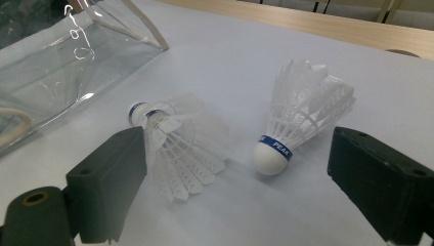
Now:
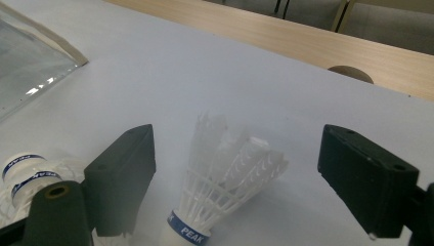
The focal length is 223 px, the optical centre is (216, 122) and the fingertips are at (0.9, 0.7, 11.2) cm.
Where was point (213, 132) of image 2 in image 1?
[298, 72]
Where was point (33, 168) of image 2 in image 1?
[148, 109]
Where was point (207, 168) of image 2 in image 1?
[292, 99]
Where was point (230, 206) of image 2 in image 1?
[310, 130]
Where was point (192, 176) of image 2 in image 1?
[280, 107]
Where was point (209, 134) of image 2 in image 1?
[294, 74]
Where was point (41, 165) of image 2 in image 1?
[153, 107]
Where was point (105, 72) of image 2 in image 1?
[184, 54]
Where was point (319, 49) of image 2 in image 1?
[368, 37]
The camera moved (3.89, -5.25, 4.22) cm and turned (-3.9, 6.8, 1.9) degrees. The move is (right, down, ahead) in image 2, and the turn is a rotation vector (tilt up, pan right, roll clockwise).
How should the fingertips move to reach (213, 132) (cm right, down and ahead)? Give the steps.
Match in image 1: (298, 72)
Lens distortion: small
Corrected for the turn = (298, 72) rotated by (3.9, -6.8, -1.9) degrees = (268, 56)
Disparity in y = 56 - 132 = -76 px
Pixels from centre = 56 - 122 = -66 px
Depth = (focal length * move down - pixels from centre * move ahead) / disparity = (223 * (-5.25) - (-66) * 4.22) / (-76) = (-1170.75 - (-278.52)) / (-76) = -892.23 / (-76) = 11.7 cm
Right of the camera = (x - centre x) * depth / focal length = (213 - 216) * 11.7 / 223 = -0.2 cm
Down from the camera = (y - centre y) * depth / focal length = (132 - 122) * 11.7 / 223 = 0.5 cm
Offset = (right, down, depth) - fingertips = (-0.2, 0.5, 11.7) - (0.9, 0.7, 11.2) = (-1.1, -0.2, 0.5) cm
Would the fingertips close on that exact spot? yes
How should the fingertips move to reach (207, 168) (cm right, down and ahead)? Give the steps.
Match in image 1: (292, 99)
Lens distortion: small
Corrected for the turn = (292, 99) rotated by (3.9, -6.8, -1.9) degrees = (263, 82)
Disparity in y = 82 - 168 = -86 px
Pixels from centre = 82 - 122 = -40 px
Depth = (focal length * move down - pixels from centre * move ahead) / disparity = (223 * (-5.25) - (-40) * 4.22) / (-86) = (-1170.75 - (-168.8)) / (-86) = -1001.95 / (-86) = 11.7 cm
Right of the camera = (x - centre x) * depth / focal length = (207 - 216) * 11.7 / 223 = -0.5 cm
Down from the camera = (y - centre y) * depth / focal length = (168 - 122) * 11.7 / 223 = 2.4 cm
Offset = (right, down, depth) - fingertips = (-0.5, 2.4, 11.7) - (0.9, 0.7, 11.2) = (-1.4, 1.7, 0.5) cm
Would the fingertips close on that exact spot? maybe
